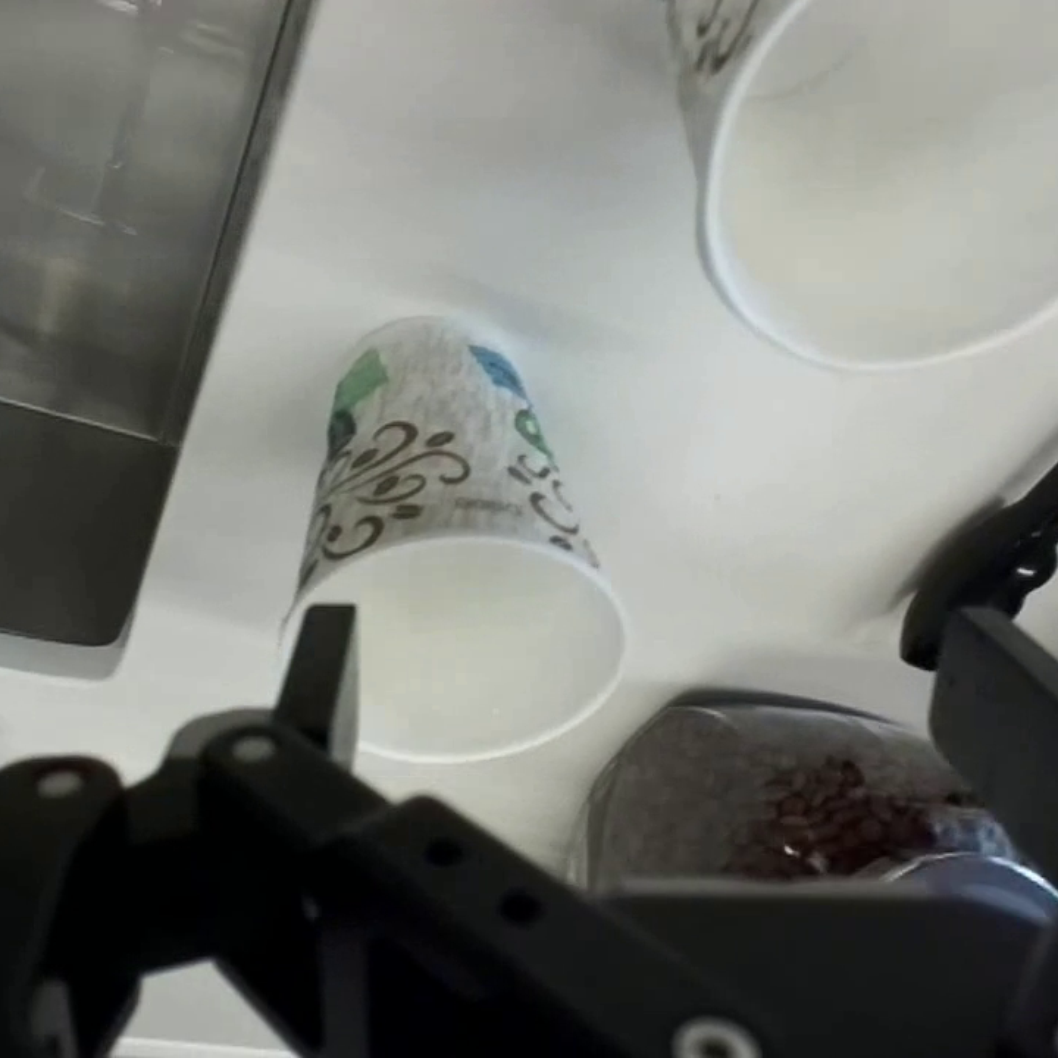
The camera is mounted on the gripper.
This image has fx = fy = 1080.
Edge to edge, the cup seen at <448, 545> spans 74 mm.
